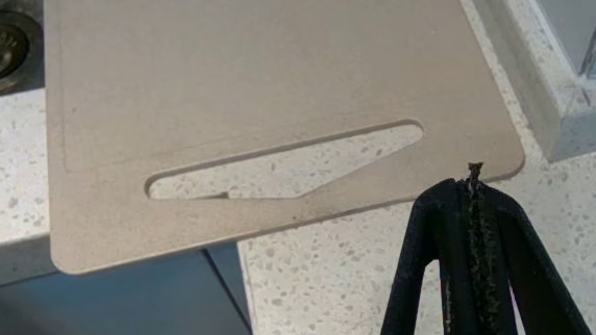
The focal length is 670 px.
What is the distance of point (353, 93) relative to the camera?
1.251 feet

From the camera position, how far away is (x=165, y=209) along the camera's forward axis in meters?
0.36

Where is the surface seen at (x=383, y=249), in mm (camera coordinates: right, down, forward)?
(43, 41, 331)

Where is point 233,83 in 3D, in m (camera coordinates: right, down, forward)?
(-0.034, -0.047, 0.397)

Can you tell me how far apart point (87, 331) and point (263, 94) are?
0.21 metres

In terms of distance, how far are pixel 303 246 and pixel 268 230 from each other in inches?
0.79

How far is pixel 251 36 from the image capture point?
1.360 ft

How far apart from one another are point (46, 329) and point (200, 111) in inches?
7.32

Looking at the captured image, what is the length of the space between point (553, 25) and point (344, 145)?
4.87 inches

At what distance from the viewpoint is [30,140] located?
0.41 metres

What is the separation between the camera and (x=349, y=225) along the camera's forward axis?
0.34 meters

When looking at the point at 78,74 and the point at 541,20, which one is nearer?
the point at 541,20

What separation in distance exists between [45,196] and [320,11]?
18.7cm

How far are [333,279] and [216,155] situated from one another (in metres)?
0.10

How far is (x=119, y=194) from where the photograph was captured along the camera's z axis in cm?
37.0

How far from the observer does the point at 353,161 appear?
360 mm

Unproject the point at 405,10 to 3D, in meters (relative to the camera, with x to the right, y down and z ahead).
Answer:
(0.066, -0.093, 0.407)

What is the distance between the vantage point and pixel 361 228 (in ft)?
1.11

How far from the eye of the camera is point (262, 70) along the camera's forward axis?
1.312 feet
